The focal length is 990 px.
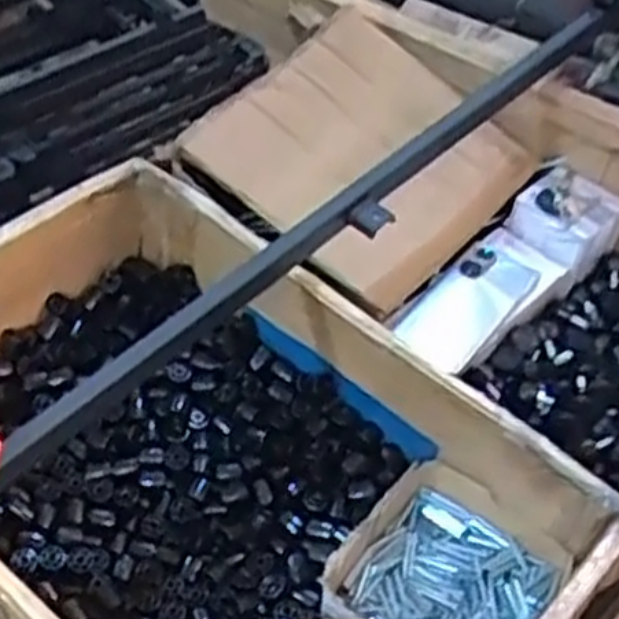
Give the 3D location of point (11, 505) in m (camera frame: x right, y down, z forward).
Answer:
(-0.244, 0.161, 0.790)

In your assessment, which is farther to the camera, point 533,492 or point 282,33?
point 282,33

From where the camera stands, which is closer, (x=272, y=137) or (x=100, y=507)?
(x=100, y=507)

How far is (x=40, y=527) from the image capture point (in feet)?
2.551

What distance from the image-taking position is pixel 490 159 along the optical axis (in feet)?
3.346

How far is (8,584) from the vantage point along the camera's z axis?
23.70 inches

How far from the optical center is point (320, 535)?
2.644 feet

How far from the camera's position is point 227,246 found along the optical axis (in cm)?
85.9

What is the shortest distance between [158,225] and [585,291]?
1.396ft

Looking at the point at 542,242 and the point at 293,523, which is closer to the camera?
the point at 293,523

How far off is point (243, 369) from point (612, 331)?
0.372 meters

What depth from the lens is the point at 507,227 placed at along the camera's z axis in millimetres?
1003

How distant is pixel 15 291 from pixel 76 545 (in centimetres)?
23.3

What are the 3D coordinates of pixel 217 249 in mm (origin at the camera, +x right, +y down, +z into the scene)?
(-81, -53, 871)

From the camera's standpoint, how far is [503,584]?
76.7cm

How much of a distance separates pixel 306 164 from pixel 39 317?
1.045 feet

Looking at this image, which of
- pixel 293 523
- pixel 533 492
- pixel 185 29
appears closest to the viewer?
pixel 533 492

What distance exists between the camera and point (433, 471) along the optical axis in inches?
31.96

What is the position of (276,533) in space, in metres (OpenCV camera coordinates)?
(-0.027, 0.186, 0.813)

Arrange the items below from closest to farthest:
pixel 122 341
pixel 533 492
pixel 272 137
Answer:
pixel 533 492
pixel 122 341
pixel 272 137

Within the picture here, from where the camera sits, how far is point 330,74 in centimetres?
105.5

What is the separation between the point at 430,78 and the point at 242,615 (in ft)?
1.950

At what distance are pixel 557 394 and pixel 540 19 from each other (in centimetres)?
48.8
